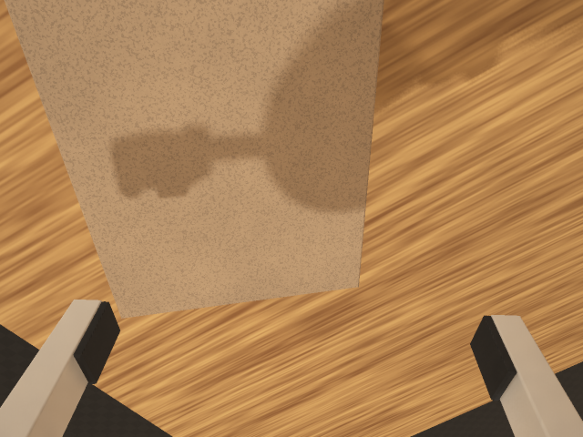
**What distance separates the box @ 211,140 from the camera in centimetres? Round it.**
Roughly 15 cm

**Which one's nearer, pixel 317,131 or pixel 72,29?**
Pixel 72,29

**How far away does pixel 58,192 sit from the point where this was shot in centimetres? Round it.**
Roughly 23 cm

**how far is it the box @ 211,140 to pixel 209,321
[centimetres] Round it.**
Roughly 20 cm

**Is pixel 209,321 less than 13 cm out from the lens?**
No

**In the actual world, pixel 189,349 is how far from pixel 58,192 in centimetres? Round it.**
Roughly 16 cm

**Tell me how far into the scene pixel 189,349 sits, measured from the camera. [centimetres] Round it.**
Roughly 32 cm

